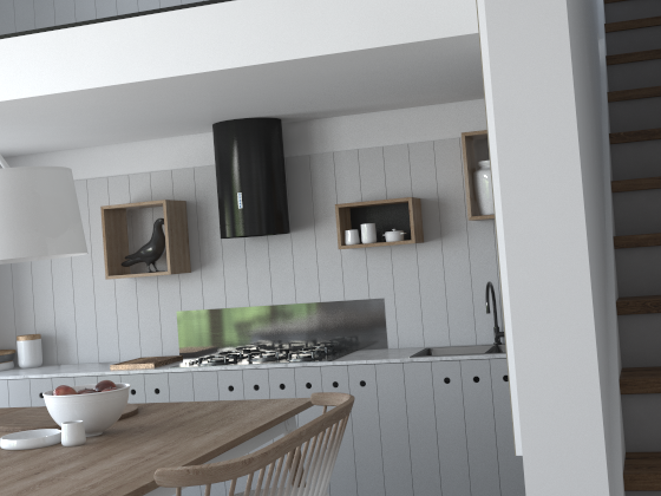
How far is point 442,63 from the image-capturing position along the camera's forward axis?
471 cm

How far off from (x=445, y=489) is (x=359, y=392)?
67 centimetres

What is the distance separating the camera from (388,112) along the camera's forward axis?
20.2 feet

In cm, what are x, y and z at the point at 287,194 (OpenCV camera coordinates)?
(-26, -33, 634)

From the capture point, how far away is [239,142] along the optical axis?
19.6ft

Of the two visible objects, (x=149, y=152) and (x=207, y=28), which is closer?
(x=207, y=28)

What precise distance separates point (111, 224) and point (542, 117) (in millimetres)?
4552

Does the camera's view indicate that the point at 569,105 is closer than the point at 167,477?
Yes

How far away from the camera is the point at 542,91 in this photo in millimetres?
2290

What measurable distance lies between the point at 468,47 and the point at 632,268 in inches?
57.1

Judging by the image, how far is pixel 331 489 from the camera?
224 inches

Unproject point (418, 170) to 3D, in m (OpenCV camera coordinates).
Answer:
(0.51, -0.45, 6.10)

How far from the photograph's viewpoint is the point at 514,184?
7.58 ft

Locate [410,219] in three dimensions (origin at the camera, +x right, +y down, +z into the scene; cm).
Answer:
(45, -16, 587)

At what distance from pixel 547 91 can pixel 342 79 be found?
2.71 m

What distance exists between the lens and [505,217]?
232 centimetres

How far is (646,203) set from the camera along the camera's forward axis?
3568mm

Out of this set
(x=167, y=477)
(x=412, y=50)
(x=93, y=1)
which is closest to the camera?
(x=167, y=477)

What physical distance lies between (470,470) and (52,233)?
296 centimetres

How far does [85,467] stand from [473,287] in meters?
3.30

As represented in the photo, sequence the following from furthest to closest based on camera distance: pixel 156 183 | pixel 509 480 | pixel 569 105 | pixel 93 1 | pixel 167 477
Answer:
pixel 156 183
pixel 509 480
pixel 93 1
pixel 167 477
pixel 569 105

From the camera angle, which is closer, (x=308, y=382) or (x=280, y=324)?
(x=308, y=382)

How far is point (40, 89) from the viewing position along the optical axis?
4.66 m
